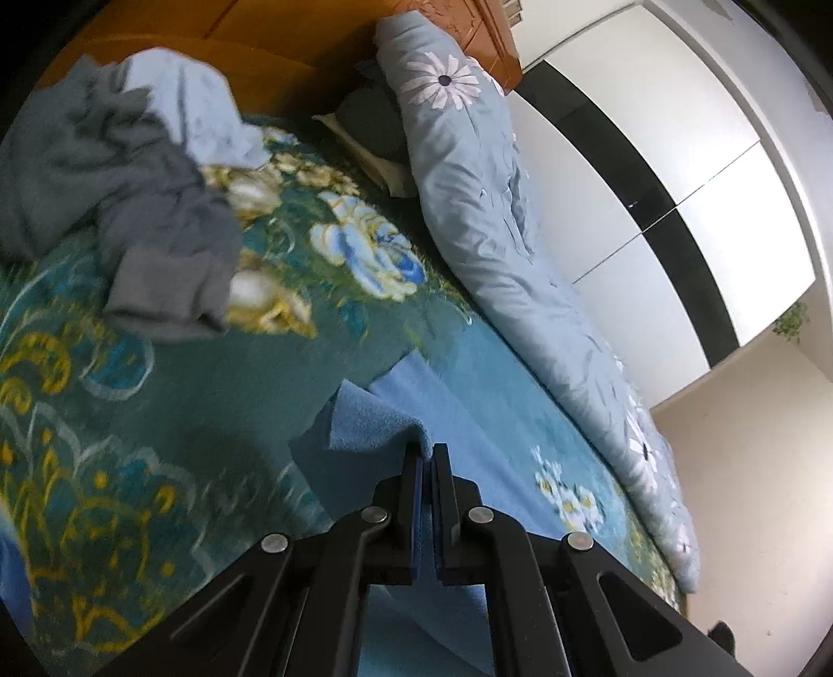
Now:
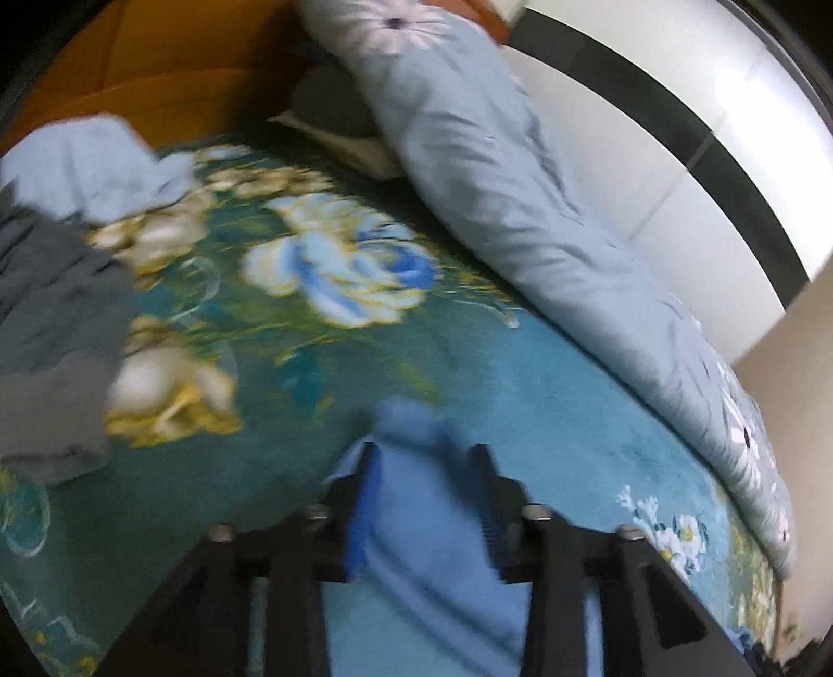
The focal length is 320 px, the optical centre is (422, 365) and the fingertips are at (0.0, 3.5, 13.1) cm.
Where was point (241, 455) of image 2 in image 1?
[318, 351]
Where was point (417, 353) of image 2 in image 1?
[413, 323]
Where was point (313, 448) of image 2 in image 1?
[362, 357]
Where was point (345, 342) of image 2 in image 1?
[373, 304]
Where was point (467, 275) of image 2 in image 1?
[443, 283]
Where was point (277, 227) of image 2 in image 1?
[328, 215]
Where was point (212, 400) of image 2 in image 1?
[297, 314]
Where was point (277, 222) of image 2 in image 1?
[328, 211]
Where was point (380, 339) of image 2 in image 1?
[393, 308]
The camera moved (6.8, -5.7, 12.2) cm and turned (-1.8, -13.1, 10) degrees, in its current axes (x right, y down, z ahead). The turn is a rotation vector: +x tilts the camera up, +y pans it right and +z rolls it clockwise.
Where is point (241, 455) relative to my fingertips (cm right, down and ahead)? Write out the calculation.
Match in image 1: (318, 351)
Lens distortion: too large to triangulate
Estimated depth ≈ 14.4 cm
Right of the camera ≈ -9.5 cm
Down from the camera ≈ 4.7 cm
From the fingertips = (right, down, depth) - fingertips = (-9.5, 4.7, 14.4) - (0.0, 3.5, 13.1) = (-9.5, 1.2, 1.3) cm
Between the fingers? no
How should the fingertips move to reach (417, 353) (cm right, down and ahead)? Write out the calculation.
Match in image 1: (413, 323)
Lens distortion: small
With the camera's turn undone = (413, 323) rotated by (1.8, 13.1, -10) degrees = (478, 308)
Parallax in x = 478 - 417 = 61 px
Pixels from centre = 478 - 422 = 56 px
Depth = (focal length · move right - pixels from centre · move ahead) / parallax = (320 · 6.8 - 56 · 12.2) / 61 = (2176 - 683.2) / 61 = 1492.8 / 61 = 24.5 cm
Right of the camera = (x - centre x) · depth / focal length = (417 - 422) · 24.5 / 320 = -0.4 cm
Down from the camera = (y - centre y) · depth / focal length = (353 - 365) · 24.5 / 320 = -0.9 cm
From the fingertips = (right, down, depth) - fingertips = (-0.4, -0.9, 24.5) - (0.0, 3.5, 13.1) = (-0.4, -4.4, 11.4) cm
Between the fingers? no
